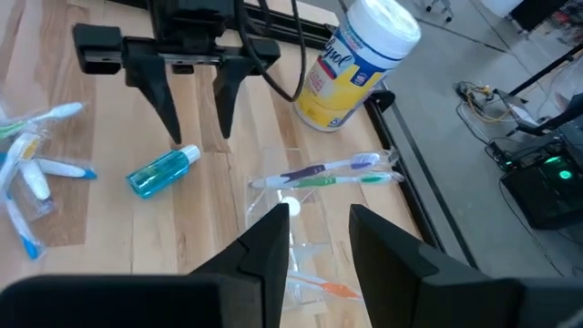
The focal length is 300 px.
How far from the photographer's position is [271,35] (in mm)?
619

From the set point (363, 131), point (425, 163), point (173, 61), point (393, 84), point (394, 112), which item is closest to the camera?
point (173, 61)

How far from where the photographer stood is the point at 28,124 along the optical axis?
305 millimetres

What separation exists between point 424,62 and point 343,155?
310.8 cm

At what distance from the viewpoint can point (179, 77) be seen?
0.46 meters

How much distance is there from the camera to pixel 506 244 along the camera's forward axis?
7.027 ft

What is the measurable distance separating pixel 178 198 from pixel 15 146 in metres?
0.16

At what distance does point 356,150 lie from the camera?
0.56 meters

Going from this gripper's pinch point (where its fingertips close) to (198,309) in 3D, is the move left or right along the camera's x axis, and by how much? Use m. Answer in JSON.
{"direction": "left", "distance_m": 0.022}

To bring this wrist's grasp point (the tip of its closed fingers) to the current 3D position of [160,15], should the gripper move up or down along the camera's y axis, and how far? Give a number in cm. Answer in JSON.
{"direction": "up", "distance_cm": 14.7}

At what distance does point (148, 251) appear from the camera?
0.32 metres

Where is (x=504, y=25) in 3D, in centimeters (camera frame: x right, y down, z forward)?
(382.0, -250.5, 525.5)

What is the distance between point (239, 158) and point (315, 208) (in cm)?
13.6

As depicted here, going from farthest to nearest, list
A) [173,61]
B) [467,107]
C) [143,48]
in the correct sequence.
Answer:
[467,107]
[173,61]
[143,48]

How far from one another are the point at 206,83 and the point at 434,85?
300.1 cm

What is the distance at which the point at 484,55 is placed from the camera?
412.6 cm

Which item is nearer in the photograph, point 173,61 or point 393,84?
point 173,61

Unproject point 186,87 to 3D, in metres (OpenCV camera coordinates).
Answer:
(-0.163, -0.120, 0.459)

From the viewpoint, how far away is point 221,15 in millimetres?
248

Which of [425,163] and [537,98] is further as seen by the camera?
[537,98]

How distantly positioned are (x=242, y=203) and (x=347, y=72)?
242mm

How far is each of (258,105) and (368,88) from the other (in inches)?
7.23

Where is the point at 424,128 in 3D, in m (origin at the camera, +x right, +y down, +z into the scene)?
(1.111, -0.307, 2.467)

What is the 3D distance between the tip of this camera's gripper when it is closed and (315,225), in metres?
0.33

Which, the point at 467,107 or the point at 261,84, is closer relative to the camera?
the point at 261,84

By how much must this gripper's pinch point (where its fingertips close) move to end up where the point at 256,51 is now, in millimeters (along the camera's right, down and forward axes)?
(-45, -131, 185)

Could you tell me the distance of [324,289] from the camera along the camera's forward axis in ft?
1.01
